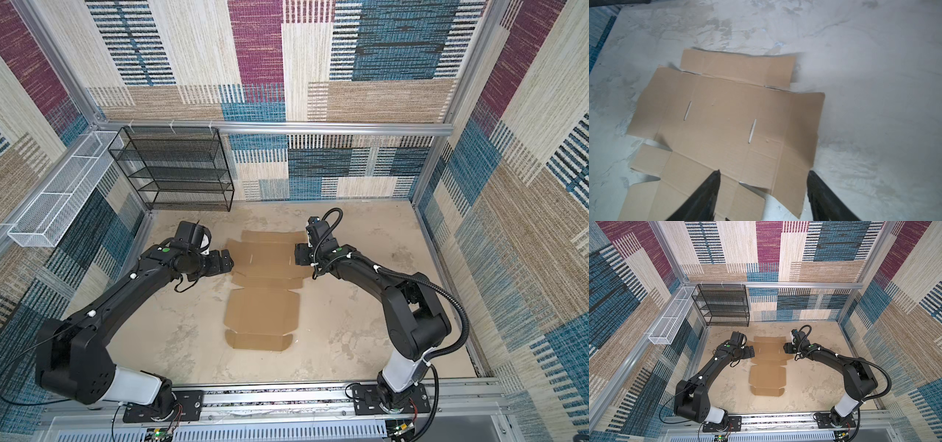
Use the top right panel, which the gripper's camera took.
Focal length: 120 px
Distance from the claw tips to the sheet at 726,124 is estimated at 0.149 m.
